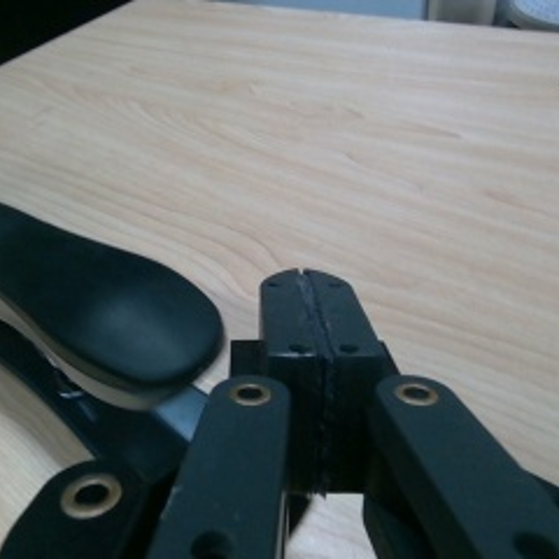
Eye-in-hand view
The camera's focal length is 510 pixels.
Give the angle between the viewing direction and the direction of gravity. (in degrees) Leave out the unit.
45
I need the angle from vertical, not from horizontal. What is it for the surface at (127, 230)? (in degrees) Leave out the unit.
90
